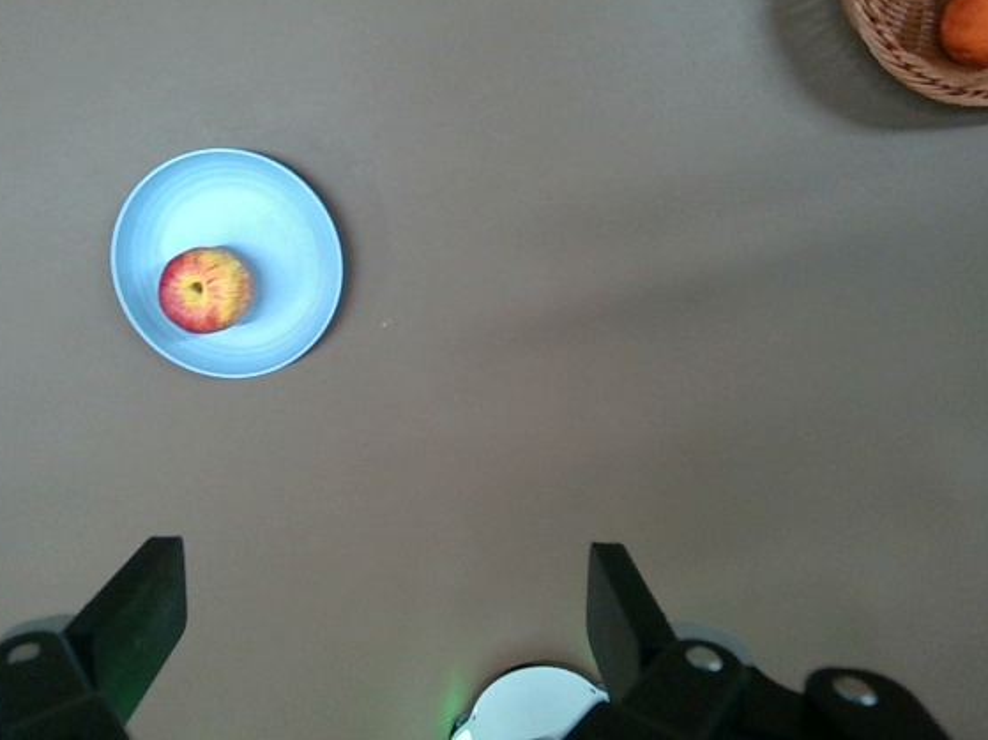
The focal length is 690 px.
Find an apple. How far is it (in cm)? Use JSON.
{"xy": [204, 281], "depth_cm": 55.4}
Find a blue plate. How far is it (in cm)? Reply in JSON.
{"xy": [211, 196], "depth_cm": 59.4}
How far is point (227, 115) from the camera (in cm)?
58.5
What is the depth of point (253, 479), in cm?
65.8
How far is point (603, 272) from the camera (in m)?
0.62
